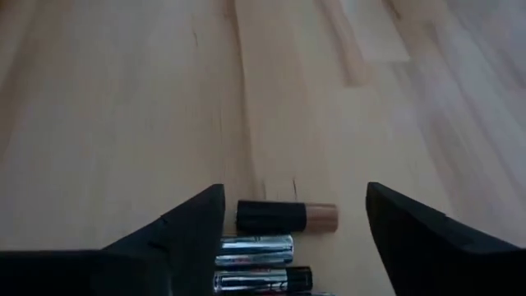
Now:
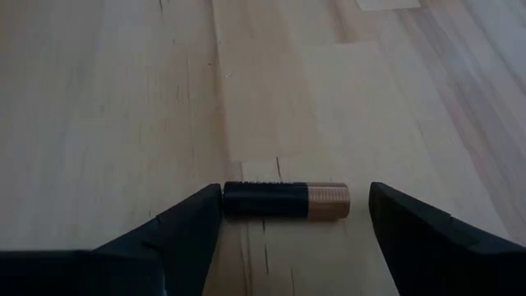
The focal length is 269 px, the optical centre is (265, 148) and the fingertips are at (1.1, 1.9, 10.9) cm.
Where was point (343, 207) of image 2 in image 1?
[334, 223]
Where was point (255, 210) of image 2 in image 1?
[262, 224]
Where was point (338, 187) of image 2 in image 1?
[329, 208]
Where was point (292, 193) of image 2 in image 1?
[293, 210]
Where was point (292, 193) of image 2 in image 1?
[293, 210]
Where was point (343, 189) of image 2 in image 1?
[334, 209]
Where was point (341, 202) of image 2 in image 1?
[332, 219]
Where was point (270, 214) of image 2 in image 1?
[275, 227]
